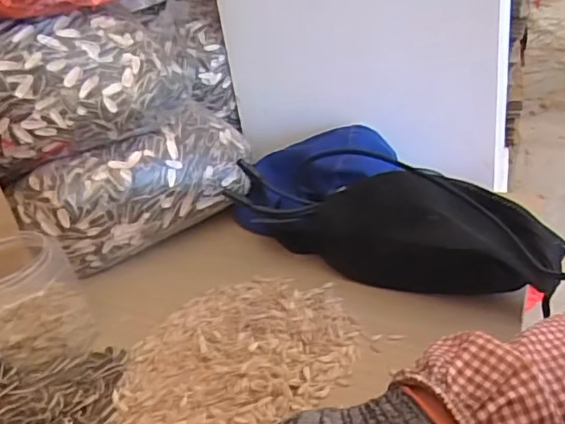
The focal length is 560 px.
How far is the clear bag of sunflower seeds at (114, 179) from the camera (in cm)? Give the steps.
Opposite edges: (25, 230), (232, 126)
Actual size ≈ 27.0 cm
Apparent size = √((232 − 25)² + (230 − 126)²) = 232 px
Depth = focal length × actual size ÷ apparent size = 560 × 27.0 ÷ 232 = 65.2 cm
